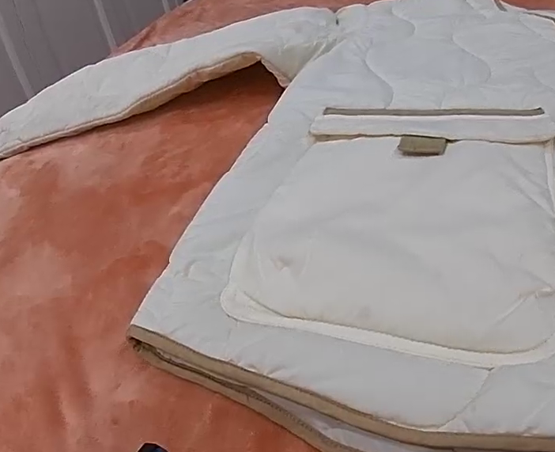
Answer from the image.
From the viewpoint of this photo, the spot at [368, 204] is 8.9 inches away.
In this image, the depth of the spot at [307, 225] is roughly 8.8 inches.
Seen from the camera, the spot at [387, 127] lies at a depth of 11.3 inches.
